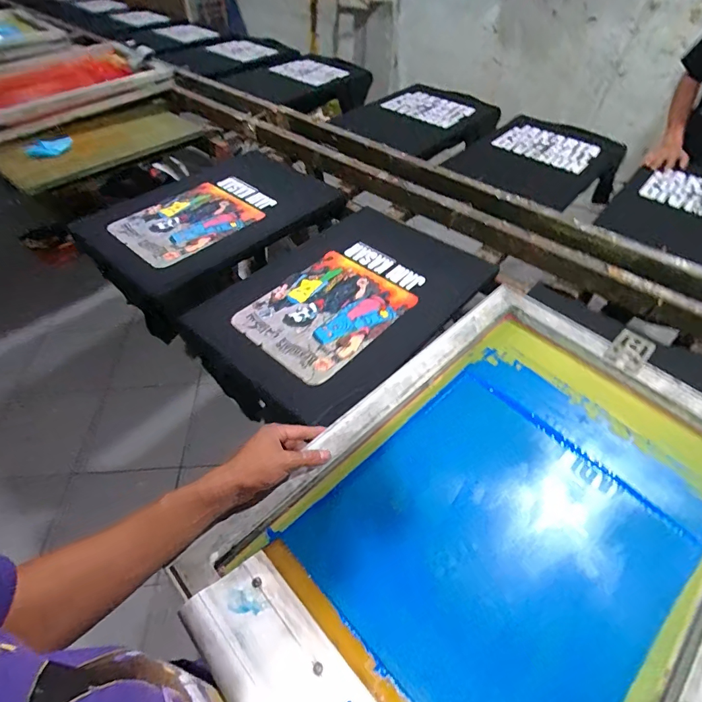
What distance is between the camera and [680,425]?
1.915ft

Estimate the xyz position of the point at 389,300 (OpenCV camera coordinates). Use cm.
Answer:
(8.2, -10.7, 86.6)

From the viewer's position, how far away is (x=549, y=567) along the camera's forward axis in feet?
1.59

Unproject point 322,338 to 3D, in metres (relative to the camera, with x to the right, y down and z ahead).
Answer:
(-0.055, -0.025, 0.798)

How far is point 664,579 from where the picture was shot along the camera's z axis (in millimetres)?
471

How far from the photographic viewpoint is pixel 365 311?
840 mm

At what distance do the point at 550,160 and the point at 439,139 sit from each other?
41.2cm

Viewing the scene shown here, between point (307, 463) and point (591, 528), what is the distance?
0.37m

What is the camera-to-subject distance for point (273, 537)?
48.5 centimetres

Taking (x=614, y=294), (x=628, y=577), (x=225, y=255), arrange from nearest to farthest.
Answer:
(x=628, y=577)
(x=614, y=294)
(x=225, y=255)

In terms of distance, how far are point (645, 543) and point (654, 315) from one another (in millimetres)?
553

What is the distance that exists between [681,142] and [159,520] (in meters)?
1.76

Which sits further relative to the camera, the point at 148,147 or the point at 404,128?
the point at 404,128

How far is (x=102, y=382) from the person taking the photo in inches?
70.85

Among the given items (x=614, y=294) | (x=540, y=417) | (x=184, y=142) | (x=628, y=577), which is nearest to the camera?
(x=628, y=577)

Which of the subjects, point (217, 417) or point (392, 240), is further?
point (217, 417)

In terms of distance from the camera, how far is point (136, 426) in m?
1.76

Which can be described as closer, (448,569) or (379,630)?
(379,630)

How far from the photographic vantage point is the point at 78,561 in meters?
0.37

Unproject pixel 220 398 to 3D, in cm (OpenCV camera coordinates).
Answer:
(-56.9, 20.8, 176.9)

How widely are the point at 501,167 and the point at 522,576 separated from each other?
131.1cm

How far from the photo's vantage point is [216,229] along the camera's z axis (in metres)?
1.03

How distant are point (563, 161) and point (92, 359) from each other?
200.0 cm
